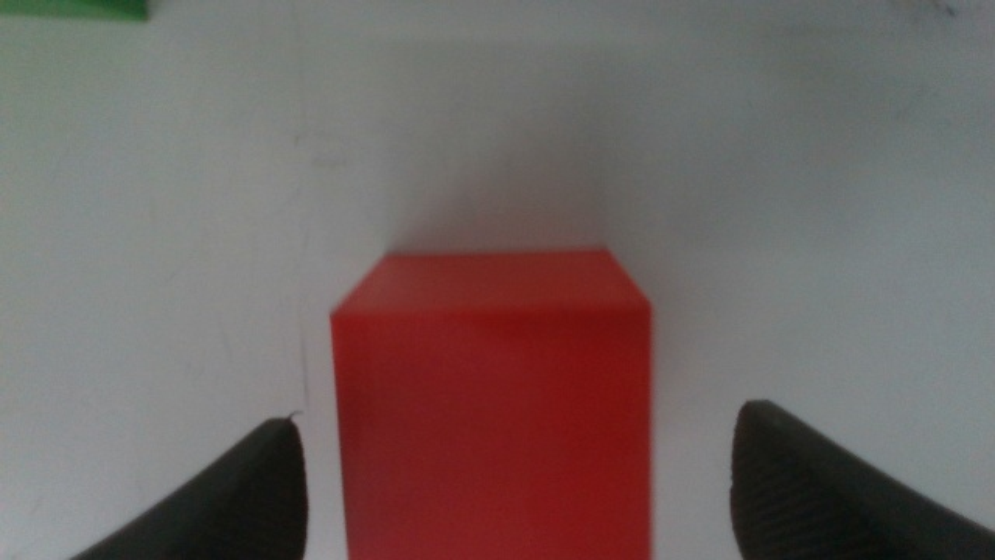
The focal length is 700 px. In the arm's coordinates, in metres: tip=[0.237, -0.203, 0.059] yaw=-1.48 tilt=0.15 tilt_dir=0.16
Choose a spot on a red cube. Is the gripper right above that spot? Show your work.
Red cube: pixel (490, 406)
Going straight down, the gripper lands at: (527, 452)
Error right in the image ~ -0.006 m
Error up in the image ~ 0.010 m
Image right, in the arm's axes = (cos(yaw), sin(yaw)) = (cos(-1.48), sin(-1.48)) = (0.091, -0.996)
Image up, in the arm's axes = (-sin(yaw), cos(yaw)) = (0.996, 0.091)
Move = error right * image right + error up * image up = -0.006 * (0.091, -0.996) + 0.010 * (0.996, 0.091) = (0.009, 0.007) m
New position = tip + move = (0.237, -0.203) + (0.009, 0.007) = (0.246, -0.196) m
Length of the move = sqrt(0.009**2 + 0.007**2) = 0.011 m
Lined up (within 0.02 m)? 0.011 < 0.02, so yes
